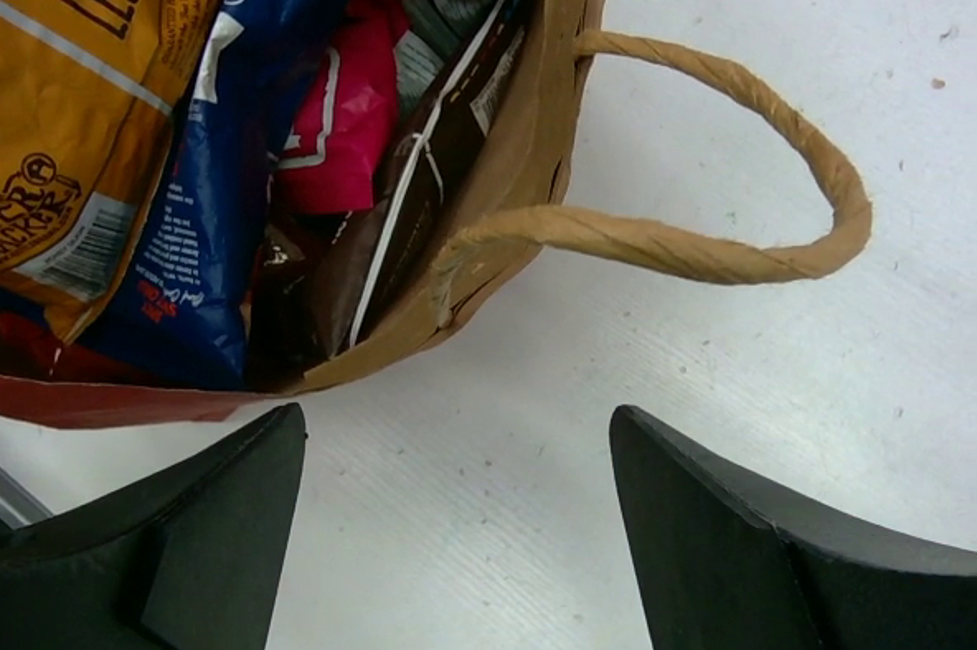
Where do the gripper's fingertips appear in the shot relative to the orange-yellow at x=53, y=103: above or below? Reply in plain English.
The gripper's fingertips appear below the orange-yellow at x=53, y=103 in the shot.
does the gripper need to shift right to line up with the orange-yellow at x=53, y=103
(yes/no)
No.
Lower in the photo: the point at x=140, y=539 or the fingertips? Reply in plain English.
The point at x=140, y=539 is lower in the photo.
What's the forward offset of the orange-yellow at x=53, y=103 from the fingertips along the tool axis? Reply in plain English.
Only counting the approach direction, the orange-yellow at x=53, y=103 is forward of the fingertip plane by 3.3 in.
